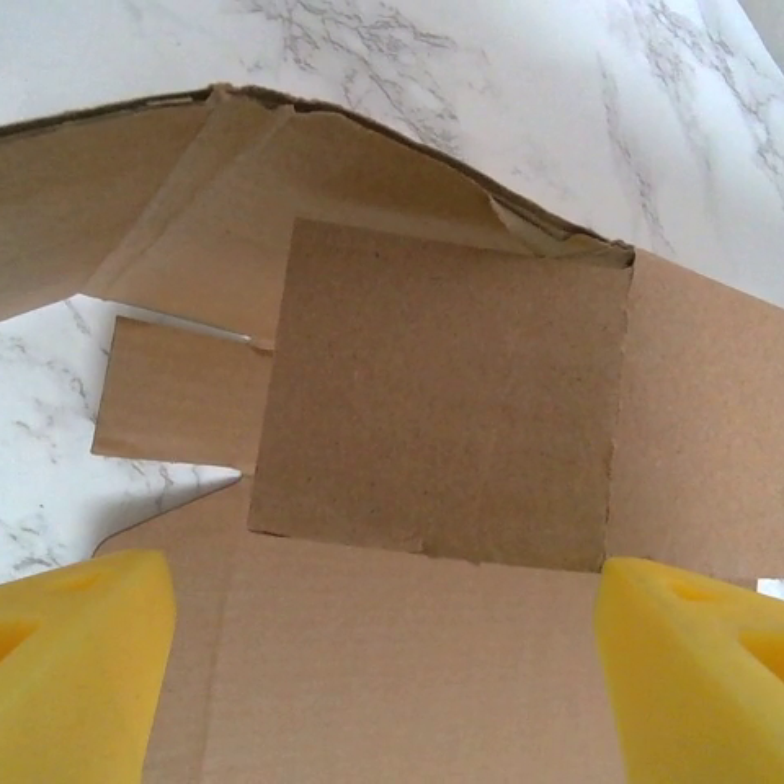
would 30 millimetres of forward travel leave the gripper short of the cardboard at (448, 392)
No.
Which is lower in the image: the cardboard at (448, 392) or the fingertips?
The fingertips.
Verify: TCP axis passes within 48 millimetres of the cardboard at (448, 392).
Yes.
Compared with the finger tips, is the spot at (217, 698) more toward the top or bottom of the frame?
Bottom.
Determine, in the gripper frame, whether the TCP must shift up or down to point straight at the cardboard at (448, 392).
Up.
